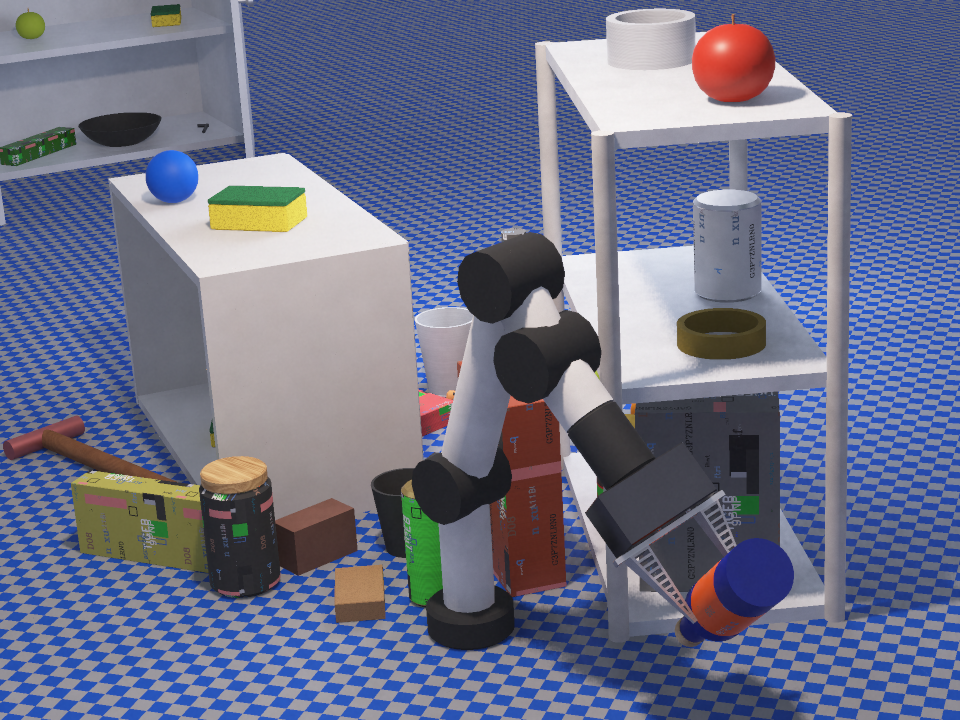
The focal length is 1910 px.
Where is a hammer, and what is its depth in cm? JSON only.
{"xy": [73, 449], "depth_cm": 246.6}
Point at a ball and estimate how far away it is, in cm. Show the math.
Location: (171, 176)
Endpoints: (145, 176), (198, 176)
Apparent span = 198 - 145 = 53 px
Actual span ≈ 6.6 cm
Depth = focal length * actual span / apparent span = 1910 * 6.6 / 53 = 237.8 cm
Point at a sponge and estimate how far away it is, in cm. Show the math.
Location: (257, 208)
Endpoints: (208, 207), (306, 210)
Apparent span = sqrt((306 - 208)^2 + (210 - 207)^2) = 98 px
Actual span ≈ 11.7 cm
Depth = focal length * actual span / apparent span = 1910 * 11.7 / 98 = 228.0 cm
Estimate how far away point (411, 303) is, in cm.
222.5
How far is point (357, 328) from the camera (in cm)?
220.9
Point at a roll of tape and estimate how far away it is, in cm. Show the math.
Location: (721, 344)
Endpoints: (677, 334), (765, 334)
Apparent span = 765 - 677 = 88 px
Actual span ≈ 8.9 cm
Depth = focal length * actual span / apparent span = 1910 * 8.9 / 88 = 193.2 cm
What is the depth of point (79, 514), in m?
2.201
